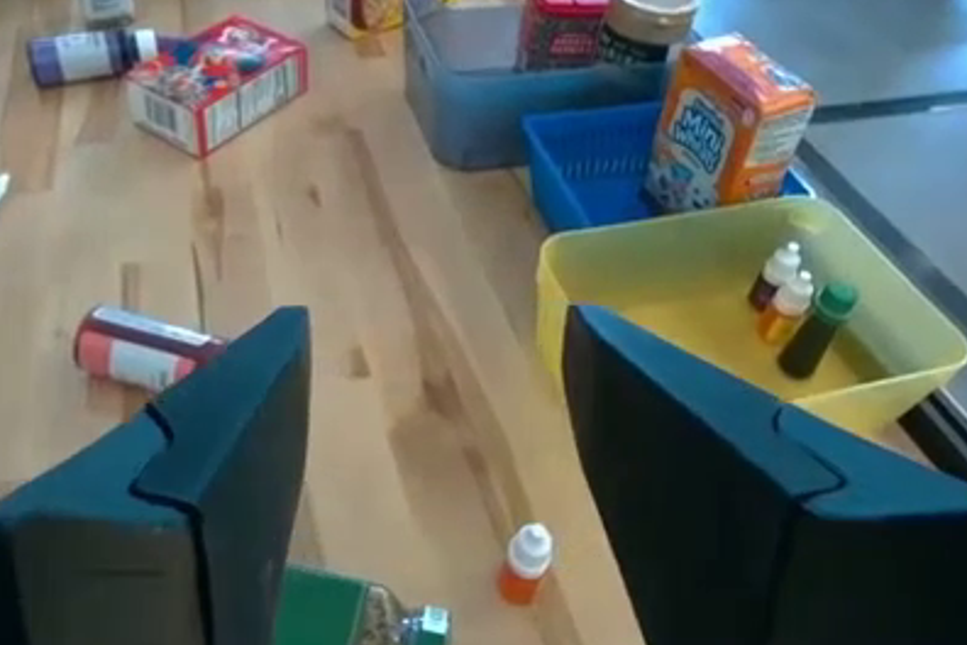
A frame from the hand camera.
(1) Distance from the jaw tips to the orange bottle at column 526, row 560 along the approach axis?
Solution: Around 159 mm
(2) Measured only along the gripper's pointing direction, how far away from the fingertips is the orange box at column 738, row 103?
Solution: Around 336 mm
(3) How far must you still advance to be level with the yellow bin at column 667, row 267?
Solution: Around 322 mm
(4) You're trying to reach the orange bottle at column 526, row 560. Move left or right?
Solution: Right
(5) Side offset from my fingertips to the yellow bin?
Solution: Right by 157 mm
(6) Is the gripper more to the left than the orange box at column 738, row 103 is?
Solution: Yep
